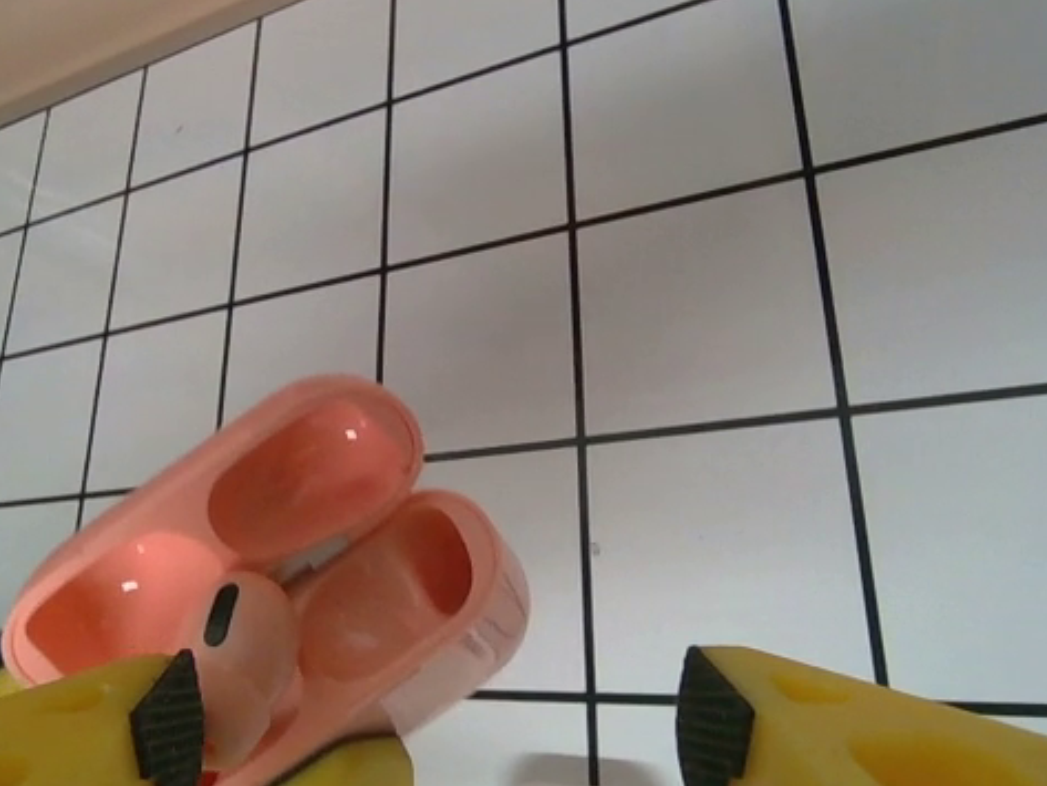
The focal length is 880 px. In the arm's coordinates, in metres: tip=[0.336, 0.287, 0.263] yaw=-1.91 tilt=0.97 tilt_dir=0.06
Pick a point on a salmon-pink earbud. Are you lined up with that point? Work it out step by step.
Salmon-pink earbud: at (237, 707)
Going straight down, the gripper lands at: (804, 723)
Offset right in the picture ≈ -0.024 m
Offset up in the picture ≈ 0.000 m
Picture right, in the arm's axes = (cos(yaw), sin(yaw)) = (cos(-1.91), sin(-1.91)) = (-0.333, -0.943)
Picture up, in the arm's axes = (-sin(yaw), cos(yaw)) = (0.943, -0.333)
Move = offset right · picture right + offset up · picture up = -0.024 · (-0.333, -0.943) + 0.000 · (0.943, -0.333) = (0.008, 0.023) m
Goal = tip + move = (0.336, 0.287) + (0.008, 0.023) = (0.344, 0.310) m
Distance to move = √(0.008² + 0.023²) = 0.024 m
Lined up (within 0.02 m)? 0.024 ≥ 0.02, so no
